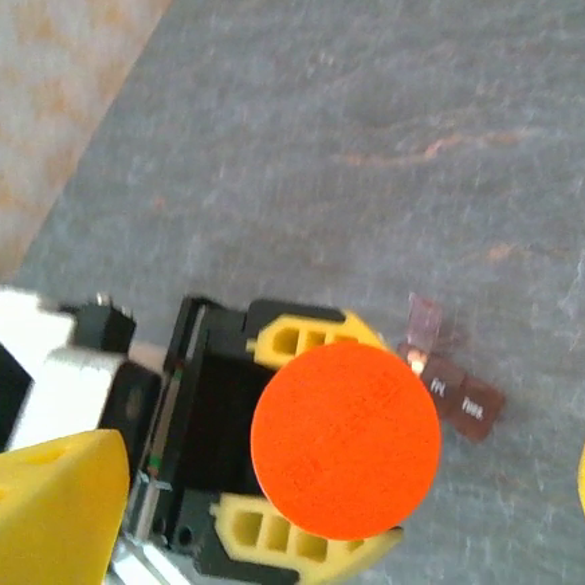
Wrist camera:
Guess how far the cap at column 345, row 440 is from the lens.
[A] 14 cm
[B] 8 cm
[A]
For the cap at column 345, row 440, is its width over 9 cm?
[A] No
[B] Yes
[A]
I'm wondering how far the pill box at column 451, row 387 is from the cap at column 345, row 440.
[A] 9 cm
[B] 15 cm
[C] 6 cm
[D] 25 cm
[D]
